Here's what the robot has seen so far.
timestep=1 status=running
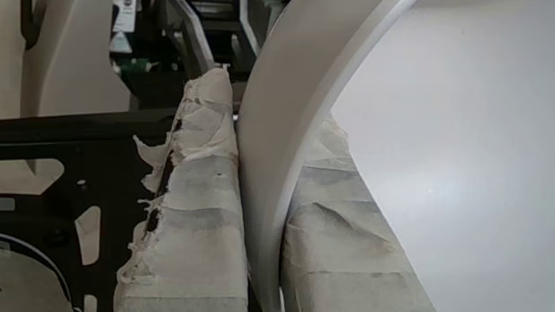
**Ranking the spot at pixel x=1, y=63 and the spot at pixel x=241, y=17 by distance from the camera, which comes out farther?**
the spot at pixel x=1, y=63

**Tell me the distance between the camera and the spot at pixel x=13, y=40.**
1.056 m

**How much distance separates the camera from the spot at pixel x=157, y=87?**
1.057 m

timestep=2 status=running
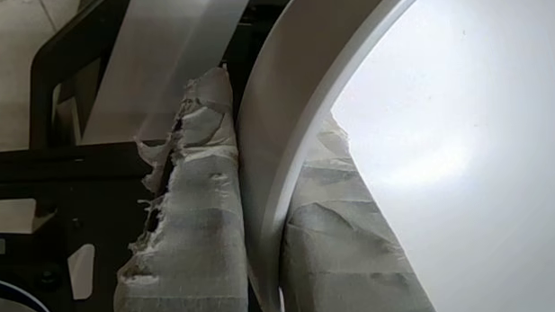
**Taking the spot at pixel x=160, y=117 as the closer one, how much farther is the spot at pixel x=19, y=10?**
0.143 m

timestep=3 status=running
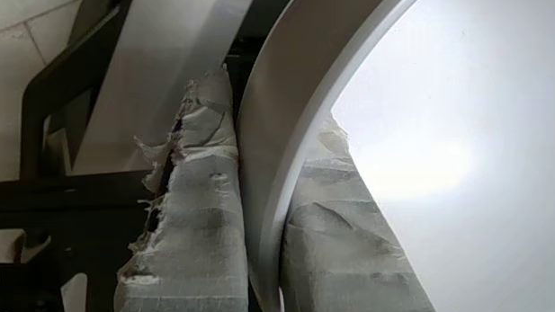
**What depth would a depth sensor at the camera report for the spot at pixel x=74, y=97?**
0.452 m

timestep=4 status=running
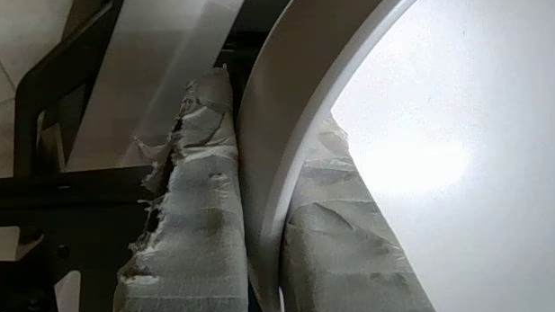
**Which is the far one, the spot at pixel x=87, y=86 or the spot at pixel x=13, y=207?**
the spot at pixel x=87, y=86

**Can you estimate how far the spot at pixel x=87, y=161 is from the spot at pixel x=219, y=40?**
0.147 m

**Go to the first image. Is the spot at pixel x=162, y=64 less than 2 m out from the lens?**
yes

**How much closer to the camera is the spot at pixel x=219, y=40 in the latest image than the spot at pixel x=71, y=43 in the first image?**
0.415 m

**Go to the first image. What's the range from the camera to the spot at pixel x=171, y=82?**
1.074 m

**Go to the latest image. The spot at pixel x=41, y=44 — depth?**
0.635 m

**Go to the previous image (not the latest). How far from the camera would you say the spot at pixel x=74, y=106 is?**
0.485 m

